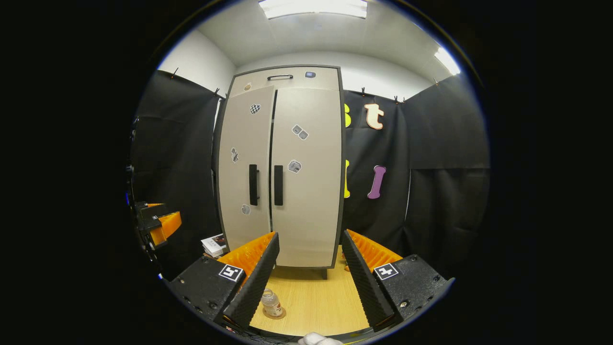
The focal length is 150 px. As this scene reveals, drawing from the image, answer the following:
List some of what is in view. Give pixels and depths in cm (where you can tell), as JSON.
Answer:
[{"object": "cabinet", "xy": [282, 167], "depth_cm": 45.1}, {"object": "bench", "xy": [311, 302]}, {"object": "small clear bottle", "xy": [272, 303]}]

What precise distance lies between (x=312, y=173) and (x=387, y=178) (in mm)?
777

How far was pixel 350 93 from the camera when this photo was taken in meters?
0.89

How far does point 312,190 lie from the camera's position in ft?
1.54

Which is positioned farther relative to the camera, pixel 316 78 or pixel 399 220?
pixel 399 220

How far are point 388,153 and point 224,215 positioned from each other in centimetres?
113.4

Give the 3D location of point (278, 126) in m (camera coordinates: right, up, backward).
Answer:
(-0.094, 0.215, -0.440)

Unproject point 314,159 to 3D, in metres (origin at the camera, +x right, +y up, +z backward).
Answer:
(0.025, 0.089, -0.458)

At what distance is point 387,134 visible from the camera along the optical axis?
0.92 m

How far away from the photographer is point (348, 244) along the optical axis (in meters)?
0.12

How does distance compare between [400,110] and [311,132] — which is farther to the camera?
[400,110]

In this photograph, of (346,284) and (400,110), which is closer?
(346,284)

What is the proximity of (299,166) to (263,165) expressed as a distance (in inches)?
4.80

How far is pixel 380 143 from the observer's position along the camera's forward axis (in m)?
0.94

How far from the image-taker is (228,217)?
50.4cm

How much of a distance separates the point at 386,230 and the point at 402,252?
13.15 inches

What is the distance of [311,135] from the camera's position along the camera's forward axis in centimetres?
44.7

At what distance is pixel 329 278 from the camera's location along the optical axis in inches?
19.70
